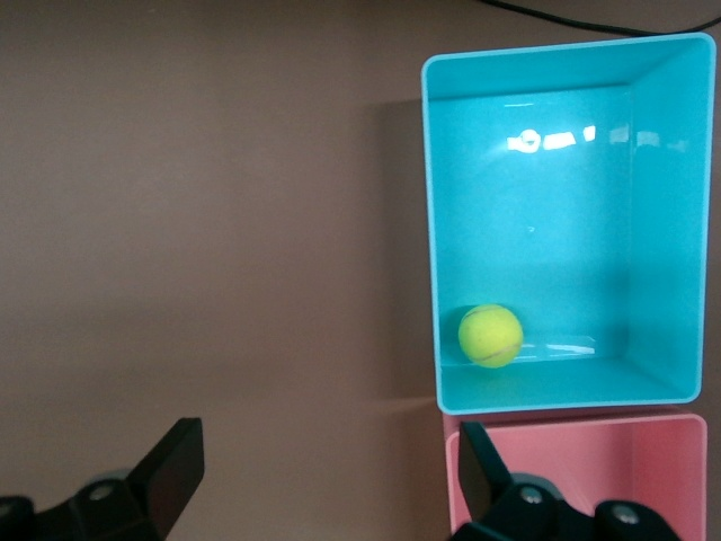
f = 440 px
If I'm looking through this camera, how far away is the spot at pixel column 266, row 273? Along the camera's viewing axis, the spot at pixel column 266, row 273 is 49.9 centimeters out.
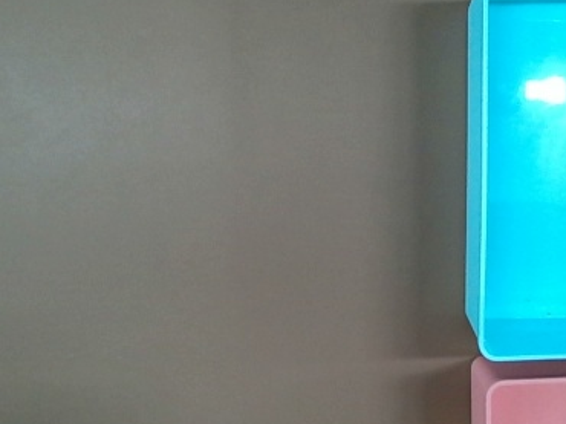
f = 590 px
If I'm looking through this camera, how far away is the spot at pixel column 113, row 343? Along the camera's viewing axis, the spot at pixel column 113, row 343 is 59.1 centimeters out.
